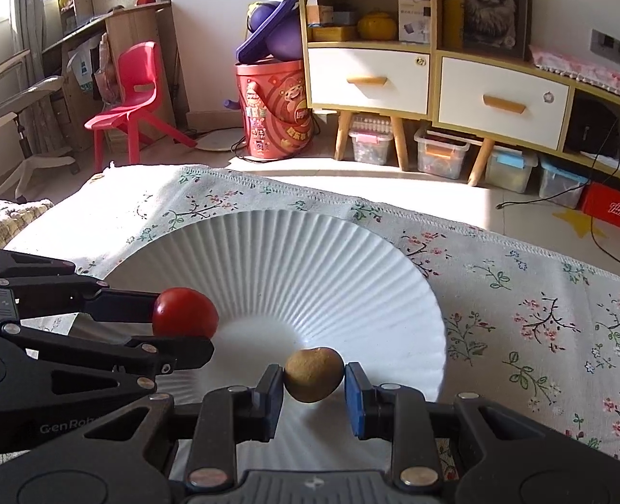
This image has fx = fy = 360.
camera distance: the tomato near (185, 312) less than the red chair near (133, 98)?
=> Yes.
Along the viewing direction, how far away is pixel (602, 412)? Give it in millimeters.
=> 151 mm.
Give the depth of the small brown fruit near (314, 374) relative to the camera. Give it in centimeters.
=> 13.2 cm.
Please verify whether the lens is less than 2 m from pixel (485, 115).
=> Yes.
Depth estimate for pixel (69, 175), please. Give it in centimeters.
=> 142.0 cm.
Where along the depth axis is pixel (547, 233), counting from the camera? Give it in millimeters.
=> 830 mm.
